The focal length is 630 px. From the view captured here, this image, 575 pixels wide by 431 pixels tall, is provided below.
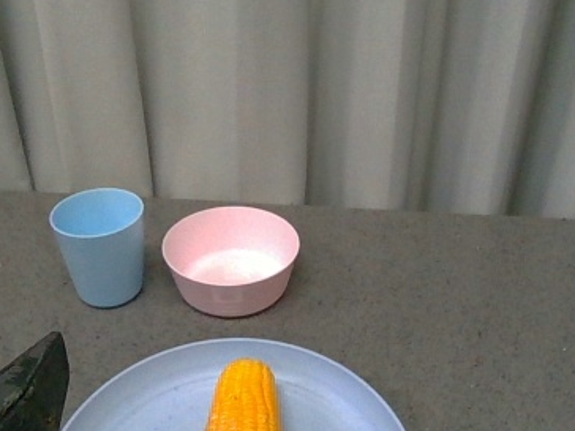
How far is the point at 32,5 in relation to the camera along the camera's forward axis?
1.992 ft

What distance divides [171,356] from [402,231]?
1.008 feet

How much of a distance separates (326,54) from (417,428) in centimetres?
37.1

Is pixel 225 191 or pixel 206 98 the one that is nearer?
pixel 206 98

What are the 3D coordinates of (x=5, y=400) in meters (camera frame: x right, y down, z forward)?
(-0.036, 0.024, 0.079)

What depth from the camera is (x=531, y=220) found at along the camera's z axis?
2.261 feet

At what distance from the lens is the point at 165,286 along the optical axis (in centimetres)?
57.5

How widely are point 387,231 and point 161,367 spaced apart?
1.004 feet

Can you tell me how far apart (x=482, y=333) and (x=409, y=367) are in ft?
0.251

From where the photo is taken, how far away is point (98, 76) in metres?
0.621

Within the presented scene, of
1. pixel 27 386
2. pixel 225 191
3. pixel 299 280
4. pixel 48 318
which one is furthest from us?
pixel 225 191

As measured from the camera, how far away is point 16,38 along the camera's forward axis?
24.87 inches

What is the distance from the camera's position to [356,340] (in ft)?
1.693

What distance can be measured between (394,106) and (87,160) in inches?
13.12

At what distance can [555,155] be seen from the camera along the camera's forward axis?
676mm

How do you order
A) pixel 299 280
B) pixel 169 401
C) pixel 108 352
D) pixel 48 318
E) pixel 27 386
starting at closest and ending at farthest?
pixel 27 386 < pixel 169 401 < pixel 108 352 < pixel 48 318 < pixel 299 280

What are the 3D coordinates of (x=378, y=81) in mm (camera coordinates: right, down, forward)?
(89, -133, 626)

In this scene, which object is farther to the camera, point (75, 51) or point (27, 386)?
point (75, 51)

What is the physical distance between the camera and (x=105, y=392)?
42.2 centimetres

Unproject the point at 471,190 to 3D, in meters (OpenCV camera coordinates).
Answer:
(0.200, -0.028, 0.695)

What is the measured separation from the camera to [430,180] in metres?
0.720

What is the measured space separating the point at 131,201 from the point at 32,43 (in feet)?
0.720

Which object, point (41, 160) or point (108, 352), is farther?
point (41, 160)
